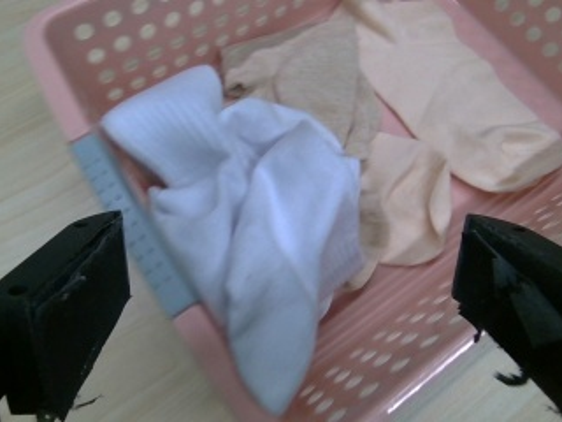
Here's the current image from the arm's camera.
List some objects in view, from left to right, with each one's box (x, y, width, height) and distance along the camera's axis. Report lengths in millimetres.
- white sock: [102, 67, 260, 348]; 152 mm
- beige sock: [221, 14, 158, 144]; 230 mm
- beige sock: [348, 134, 103, 154]; 229 mm

